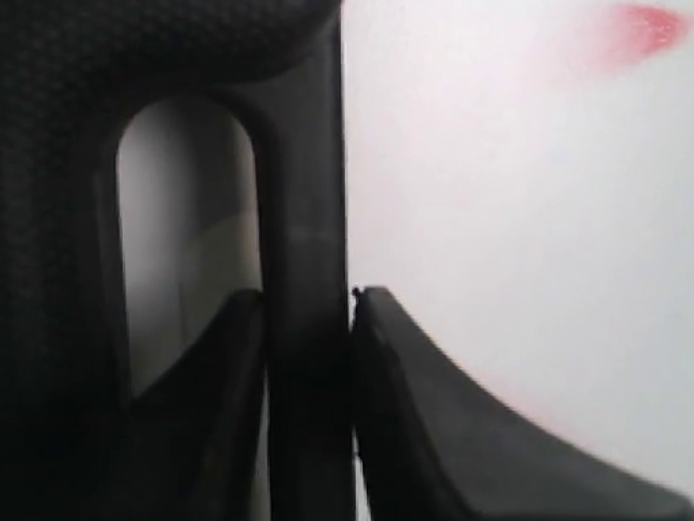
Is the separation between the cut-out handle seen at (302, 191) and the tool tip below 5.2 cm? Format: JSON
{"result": true}

